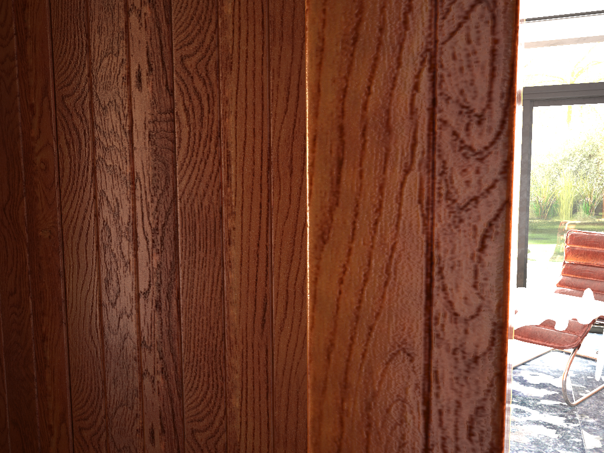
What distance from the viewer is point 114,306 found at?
128cm

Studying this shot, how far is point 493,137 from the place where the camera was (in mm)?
356

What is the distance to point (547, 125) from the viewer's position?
4356 mm

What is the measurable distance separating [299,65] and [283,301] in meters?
0.48

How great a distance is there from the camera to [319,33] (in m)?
0.40

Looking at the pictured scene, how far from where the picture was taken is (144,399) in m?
1.27

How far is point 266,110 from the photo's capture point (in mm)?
1072

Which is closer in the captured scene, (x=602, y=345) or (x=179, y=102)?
(x=179, y=102)

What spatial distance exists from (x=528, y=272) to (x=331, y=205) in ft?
15.0

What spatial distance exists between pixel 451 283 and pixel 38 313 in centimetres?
130

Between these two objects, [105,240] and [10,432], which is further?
[10,432]

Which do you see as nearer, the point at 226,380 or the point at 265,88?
the point at 265,88

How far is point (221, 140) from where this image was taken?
3.67ft

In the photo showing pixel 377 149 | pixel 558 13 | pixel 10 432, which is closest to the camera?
pixel 377 149

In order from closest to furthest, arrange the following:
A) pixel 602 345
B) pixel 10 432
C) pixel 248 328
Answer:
1. pixel 248 328
2. pixel 10 432
3. pixel 602 345

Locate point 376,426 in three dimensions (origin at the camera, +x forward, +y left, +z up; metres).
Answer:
(0.41, -0.06, -0.16)

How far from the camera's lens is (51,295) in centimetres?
136

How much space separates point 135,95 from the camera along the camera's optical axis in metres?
1.19

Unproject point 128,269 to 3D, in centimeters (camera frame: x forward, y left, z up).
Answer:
(125, 42, -10)

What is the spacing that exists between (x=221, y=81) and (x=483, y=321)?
88 cm

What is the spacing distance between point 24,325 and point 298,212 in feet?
2.86

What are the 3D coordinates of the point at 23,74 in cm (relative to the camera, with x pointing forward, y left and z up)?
(132, 71, 38)

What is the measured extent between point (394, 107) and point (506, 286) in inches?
5.9
